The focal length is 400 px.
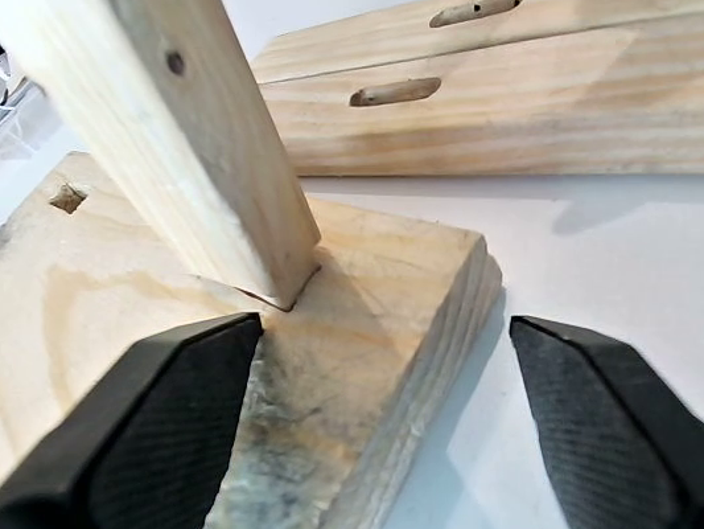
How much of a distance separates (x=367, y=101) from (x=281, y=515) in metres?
0.163

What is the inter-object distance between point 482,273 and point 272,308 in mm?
57

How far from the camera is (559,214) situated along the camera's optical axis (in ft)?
0.437

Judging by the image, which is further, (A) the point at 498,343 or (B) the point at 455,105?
(B) the point at 455,105

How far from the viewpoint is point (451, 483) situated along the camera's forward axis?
9.8cm

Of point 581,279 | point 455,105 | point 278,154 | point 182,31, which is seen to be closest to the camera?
point 182,31

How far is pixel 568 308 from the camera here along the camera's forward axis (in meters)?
0.113

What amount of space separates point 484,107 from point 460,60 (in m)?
0.034

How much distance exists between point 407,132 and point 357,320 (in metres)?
0.089

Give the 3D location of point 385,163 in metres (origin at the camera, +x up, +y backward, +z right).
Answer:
(0.043, -0.174, 0.014)

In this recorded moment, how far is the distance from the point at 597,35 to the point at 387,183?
0.090m

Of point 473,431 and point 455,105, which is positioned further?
point 455,105

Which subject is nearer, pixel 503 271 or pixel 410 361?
pixel 410 361

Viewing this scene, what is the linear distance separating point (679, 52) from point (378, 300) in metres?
0.115

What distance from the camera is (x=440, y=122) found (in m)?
0.147

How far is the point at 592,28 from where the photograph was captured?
0.138m

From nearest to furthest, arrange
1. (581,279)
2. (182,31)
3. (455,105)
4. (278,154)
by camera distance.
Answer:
1. (182,31)
2. (278,154)
3. (581,279)
4. (455,105)

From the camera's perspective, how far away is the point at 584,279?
116mm

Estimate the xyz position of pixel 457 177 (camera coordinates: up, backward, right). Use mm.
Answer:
(35, -165, 44)

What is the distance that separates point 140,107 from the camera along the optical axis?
2.95 inches

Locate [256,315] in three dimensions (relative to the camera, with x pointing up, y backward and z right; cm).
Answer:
(-1.3, -9.8, -2.3)

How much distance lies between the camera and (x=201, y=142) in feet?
0.252

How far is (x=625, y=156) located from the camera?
123 mm
